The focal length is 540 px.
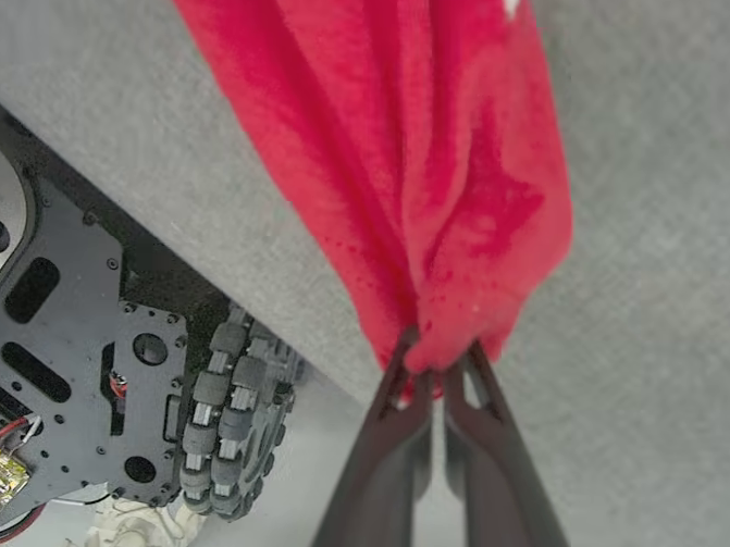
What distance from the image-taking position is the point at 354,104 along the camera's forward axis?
11.9 cm

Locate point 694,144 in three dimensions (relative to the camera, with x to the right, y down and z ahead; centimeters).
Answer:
(7.7, -3.1, 11.7)

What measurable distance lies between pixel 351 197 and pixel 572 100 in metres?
0.06

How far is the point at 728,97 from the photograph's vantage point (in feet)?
0.36

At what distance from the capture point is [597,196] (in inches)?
5.14

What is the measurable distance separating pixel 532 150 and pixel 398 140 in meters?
0.03

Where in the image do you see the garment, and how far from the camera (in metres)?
(433, 163), 0.114 metres

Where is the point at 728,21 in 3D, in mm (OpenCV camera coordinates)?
(74, -52, 103)

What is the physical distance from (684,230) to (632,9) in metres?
0.06

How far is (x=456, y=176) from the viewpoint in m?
0.11

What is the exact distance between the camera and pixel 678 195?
0.12 metres

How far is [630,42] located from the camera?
110 millimetres

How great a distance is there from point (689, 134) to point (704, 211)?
0.02m

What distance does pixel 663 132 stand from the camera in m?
0.12

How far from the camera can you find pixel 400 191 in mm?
120

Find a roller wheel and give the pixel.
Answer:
[231,411]
